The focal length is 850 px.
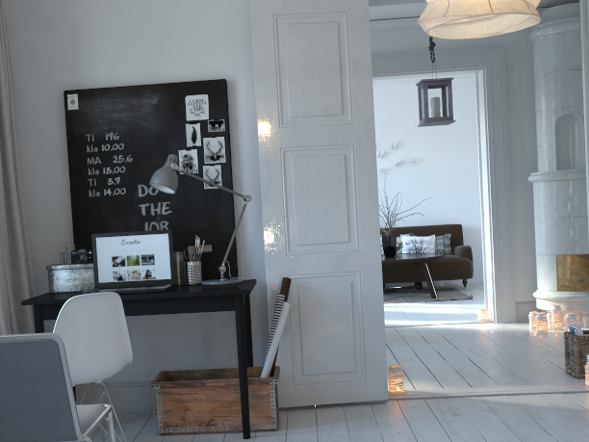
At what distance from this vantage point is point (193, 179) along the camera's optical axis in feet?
16.1

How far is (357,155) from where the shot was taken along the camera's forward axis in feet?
16.0

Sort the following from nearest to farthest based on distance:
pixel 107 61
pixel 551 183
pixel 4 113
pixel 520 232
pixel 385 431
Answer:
pixel 385 431, pixel 4 113, pixel 107 61, pixel 551 183, pixel 520 232

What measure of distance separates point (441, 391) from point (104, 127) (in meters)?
2.52

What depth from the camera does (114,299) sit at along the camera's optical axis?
3753 mm

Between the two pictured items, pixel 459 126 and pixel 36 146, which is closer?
pixel 36 146

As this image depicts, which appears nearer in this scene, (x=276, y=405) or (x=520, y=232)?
(x=276, y=405)

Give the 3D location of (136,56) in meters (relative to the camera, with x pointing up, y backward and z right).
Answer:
(0.96, -4.97, -0.92)

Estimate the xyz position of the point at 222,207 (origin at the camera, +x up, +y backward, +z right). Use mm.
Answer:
(77, -4916, -415)

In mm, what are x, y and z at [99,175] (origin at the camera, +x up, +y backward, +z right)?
(264, -4919, -1135)

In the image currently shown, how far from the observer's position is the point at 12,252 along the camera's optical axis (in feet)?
15.3

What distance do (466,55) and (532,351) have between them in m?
2.89

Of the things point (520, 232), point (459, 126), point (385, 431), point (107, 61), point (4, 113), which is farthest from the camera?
point (459, 126)

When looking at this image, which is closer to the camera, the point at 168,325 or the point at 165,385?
the point at 165,385

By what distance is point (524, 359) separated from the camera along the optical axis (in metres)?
6.08

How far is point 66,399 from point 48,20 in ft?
9.86

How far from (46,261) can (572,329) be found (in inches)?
129

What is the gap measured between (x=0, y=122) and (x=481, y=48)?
187 inches

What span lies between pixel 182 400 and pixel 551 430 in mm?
1837

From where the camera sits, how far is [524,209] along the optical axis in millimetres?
7995

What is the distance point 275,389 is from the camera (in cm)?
443

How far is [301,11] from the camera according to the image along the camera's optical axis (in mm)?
4826

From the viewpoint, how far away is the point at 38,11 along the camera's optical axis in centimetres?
497
